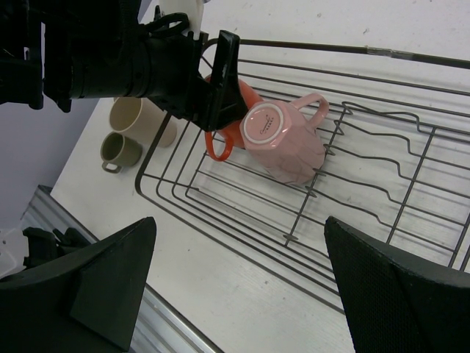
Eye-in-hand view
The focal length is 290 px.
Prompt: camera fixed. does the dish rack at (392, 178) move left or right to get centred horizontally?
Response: Left

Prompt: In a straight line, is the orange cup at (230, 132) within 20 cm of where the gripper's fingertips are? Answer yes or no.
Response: No

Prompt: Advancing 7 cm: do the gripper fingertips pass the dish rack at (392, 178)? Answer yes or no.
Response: No

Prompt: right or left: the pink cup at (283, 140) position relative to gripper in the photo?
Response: Right

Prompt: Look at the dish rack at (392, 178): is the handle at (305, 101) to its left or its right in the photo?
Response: Left

